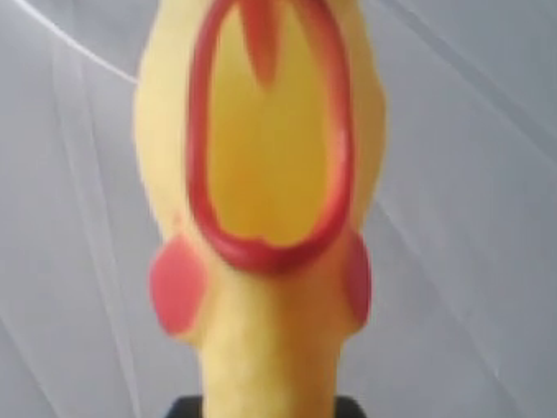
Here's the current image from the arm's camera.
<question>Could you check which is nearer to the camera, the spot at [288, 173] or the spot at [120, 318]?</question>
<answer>the spot at [288, 173]</answer>
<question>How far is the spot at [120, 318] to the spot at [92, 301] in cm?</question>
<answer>roughly 2 cm</answer>
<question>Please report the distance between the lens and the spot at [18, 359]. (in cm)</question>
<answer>roughly 50 cm</answer>
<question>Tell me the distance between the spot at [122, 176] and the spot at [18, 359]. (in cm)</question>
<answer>roughly 14 cm</answer>
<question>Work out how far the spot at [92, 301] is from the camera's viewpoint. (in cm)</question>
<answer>roughly 53 cm</answer>
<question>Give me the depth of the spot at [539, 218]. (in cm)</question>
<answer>roughly 66 cm</answer>
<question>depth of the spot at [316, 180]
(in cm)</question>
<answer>roughly 10 cm</answer>
